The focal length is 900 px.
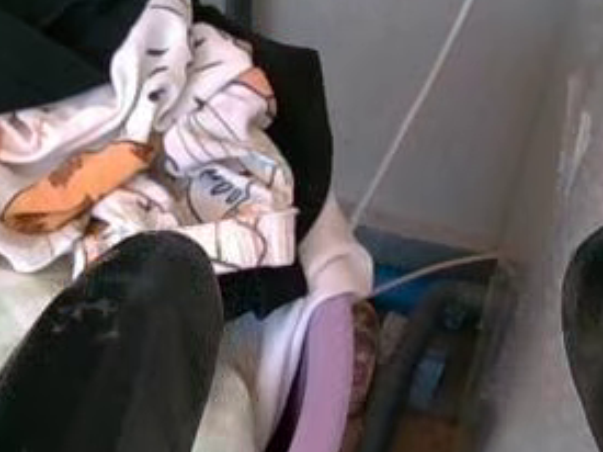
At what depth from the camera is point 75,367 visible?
7.1 cm

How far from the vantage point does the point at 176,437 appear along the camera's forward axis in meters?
0.092

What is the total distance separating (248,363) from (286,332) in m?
0.019

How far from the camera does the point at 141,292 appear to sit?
8.5 centimetres

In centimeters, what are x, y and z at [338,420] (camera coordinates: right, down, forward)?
(1.3, 6.5, 29.4)

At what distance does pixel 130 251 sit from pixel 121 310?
1.6 cm

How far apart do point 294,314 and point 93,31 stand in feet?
0.454

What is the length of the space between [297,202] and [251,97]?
0.044 meters

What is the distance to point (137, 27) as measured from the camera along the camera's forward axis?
34.8cm

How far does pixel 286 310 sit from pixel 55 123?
11.5 centimetres

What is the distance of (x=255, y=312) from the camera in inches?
12.81

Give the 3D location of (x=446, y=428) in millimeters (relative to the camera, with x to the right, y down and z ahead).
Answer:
(157, 220, 954)

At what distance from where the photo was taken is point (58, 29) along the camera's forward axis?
1.173 ft

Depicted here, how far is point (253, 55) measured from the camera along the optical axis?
1.261ft

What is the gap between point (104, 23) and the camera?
13.99 inches

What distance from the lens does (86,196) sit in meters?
0.335

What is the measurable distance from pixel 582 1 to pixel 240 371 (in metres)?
0.192

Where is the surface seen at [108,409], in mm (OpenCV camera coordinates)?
(-15, 14, 68)
